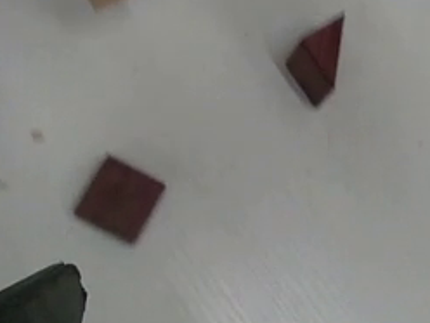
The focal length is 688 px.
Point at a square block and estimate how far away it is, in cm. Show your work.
Pixel: (120, 198)
Edges: (103, 229), (136, 168)
Size in the image = √((136 − 103)² + (229 − 168)²) = 69 px
Real size ≈ 3.0 cm
Depth = focal length × real size / size in the image = 688 × 3.0 / 69 = 29.9 cm
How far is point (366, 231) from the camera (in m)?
0.338
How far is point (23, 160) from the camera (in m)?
0.302
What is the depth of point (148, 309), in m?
0.302
